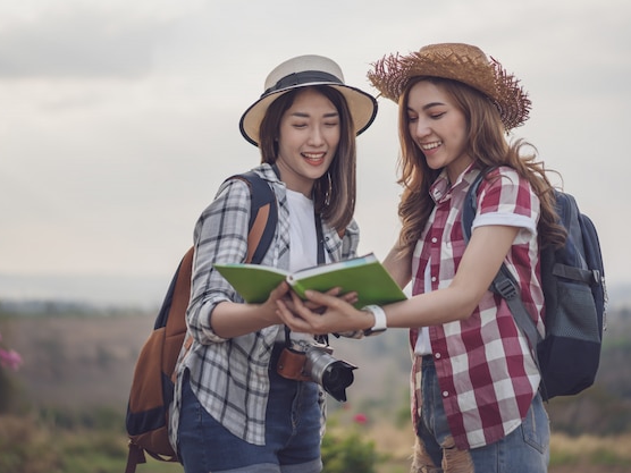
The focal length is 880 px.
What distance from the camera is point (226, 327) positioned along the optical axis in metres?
2.65

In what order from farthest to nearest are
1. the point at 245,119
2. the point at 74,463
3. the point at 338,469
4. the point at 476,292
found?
the point at 74,463 → the point at 338,469 → the point at 245,119 → the point at 476,292

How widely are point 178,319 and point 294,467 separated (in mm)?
635

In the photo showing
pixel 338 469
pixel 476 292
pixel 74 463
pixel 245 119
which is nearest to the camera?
pixel 476 292

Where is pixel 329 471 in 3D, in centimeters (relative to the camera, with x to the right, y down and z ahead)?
(11, 179, 672)

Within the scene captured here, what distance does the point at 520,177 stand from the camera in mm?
2853

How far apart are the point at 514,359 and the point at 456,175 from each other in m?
0.68

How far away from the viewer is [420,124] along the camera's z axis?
3011mm

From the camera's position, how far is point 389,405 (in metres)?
10.6

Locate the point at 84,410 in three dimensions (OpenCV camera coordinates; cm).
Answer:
(-250, 188, 951)

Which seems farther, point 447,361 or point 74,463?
point 74,463

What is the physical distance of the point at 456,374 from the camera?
282 centimetres

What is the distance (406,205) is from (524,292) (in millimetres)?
590

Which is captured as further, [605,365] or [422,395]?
[605,365]

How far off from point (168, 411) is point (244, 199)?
0.76 metres

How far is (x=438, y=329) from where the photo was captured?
2.86m

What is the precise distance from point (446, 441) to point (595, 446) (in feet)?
19.3

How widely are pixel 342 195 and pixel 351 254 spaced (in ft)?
0.81

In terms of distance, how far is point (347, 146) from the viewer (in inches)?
125

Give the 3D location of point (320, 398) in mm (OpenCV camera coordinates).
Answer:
(18, 572, 3112)

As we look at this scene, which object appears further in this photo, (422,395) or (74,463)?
(74,463)

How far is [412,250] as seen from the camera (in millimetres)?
3183

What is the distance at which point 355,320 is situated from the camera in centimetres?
253
